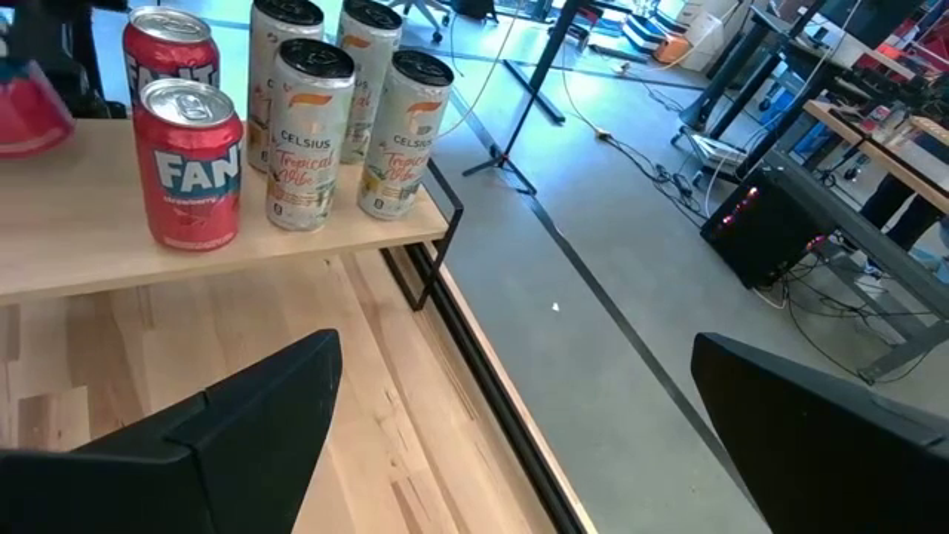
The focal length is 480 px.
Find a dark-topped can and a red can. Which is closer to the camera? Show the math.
Dark-topped can: pixel (420, 76), depth ≈ 39.8 cm
Red can: pixel (169, 46), depth ≈ 35.7 cm
Compare the depths: 35.7 < 39.8
Answer: red can
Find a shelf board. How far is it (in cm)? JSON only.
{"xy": [80, 249], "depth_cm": 35.0}
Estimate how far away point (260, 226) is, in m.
0.42
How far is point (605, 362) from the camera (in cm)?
189.0
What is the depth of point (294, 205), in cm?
41.3
